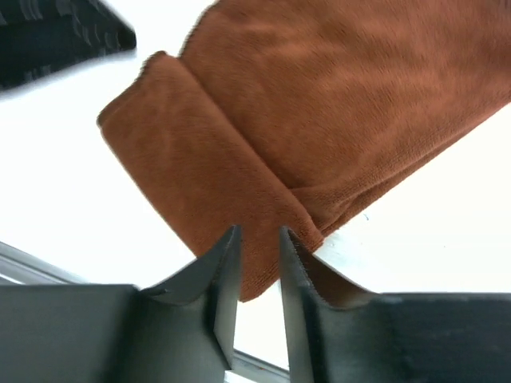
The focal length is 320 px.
Operator: From the wrist camera, does the rust-brown terry-cloth towel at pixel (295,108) show up left or right of the gripper?
Robot: right
Operator: how far do I still have to push forward to be even with the rust-brown terry-cloth towel
In cm, please.
Robot: roughly 7.7 centimeters
